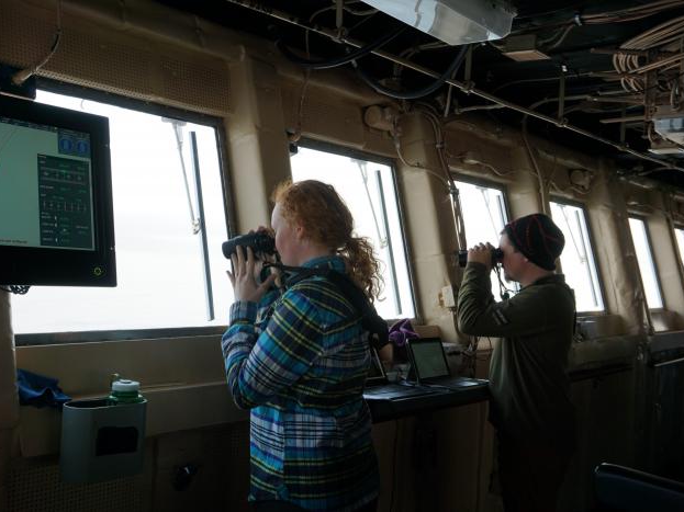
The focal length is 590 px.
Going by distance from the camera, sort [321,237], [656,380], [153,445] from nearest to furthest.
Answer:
1. [321,237]
2. [153,445]
3. [656,380]

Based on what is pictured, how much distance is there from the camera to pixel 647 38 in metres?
2.63

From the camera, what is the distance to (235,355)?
131cm

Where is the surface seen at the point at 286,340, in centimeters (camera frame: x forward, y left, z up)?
(123, 12, -18)

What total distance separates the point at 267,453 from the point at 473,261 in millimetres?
1323

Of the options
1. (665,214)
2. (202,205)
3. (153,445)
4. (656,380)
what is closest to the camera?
(153,445)

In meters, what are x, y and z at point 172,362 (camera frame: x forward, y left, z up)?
(2.00, 0.58, -0.37)

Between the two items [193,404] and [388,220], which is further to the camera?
[388,220]

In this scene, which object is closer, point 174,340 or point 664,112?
point 174,340

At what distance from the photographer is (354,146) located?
9.81 ft

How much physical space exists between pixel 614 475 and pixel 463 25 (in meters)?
1.35

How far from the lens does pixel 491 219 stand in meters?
4.04

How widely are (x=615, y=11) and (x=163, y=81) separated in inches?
72.7

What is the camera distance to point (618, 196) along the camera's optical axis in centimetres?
493

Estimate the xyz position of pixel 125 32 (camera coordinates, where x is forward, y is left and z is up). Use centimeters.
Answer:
(213, 79, 82)

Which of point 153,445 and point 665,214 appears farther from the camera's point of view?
point 665,214

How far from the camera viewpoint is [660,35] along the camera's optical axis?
2586 mm

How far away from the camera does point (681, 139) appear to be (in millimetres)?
3034

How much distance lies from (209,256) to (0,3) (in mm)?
1112

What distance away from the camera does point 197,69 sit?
2.35m

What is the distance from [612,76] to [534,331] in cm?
172

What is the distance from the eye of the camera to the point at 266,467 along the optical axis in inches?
50.8

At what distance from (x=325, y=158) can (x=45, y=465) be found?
1.89 meters
